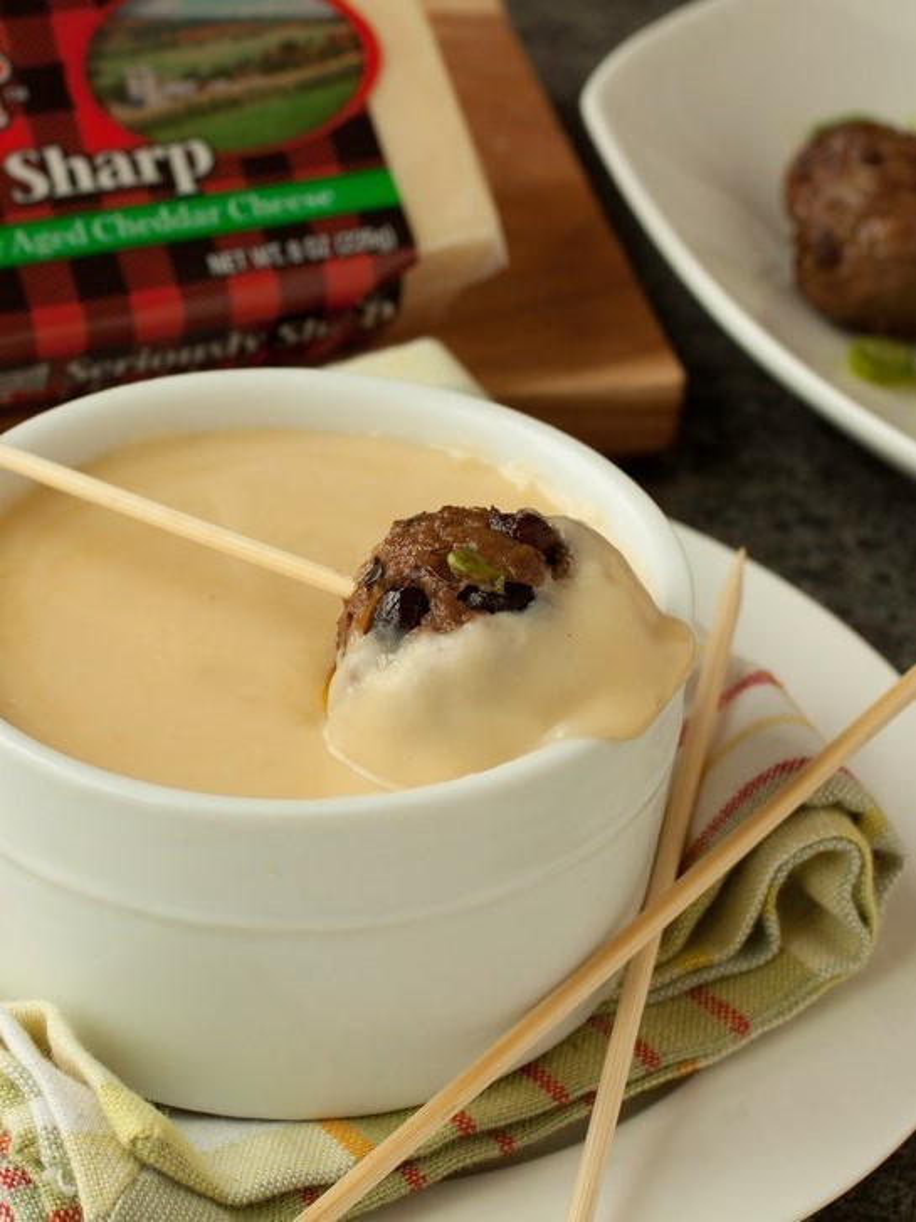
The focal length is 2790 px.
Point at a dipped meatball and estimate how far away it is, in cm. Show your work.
Position in the image: (493, 644)
Opposite edges: (331, 678), (684, 624)
Size in the image = √((684 − 331)² + (678 − 624)²) = 357 px
Physical size ≈ 4.4 cm
Distance = focal length × physical size ÷ size in the image = 2790 × 4.4 ÷ 357 = 34.4 cm
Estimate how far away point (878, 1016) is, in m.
0.38
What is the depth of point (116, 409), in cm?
40.0
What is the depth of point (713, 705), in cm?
40.8
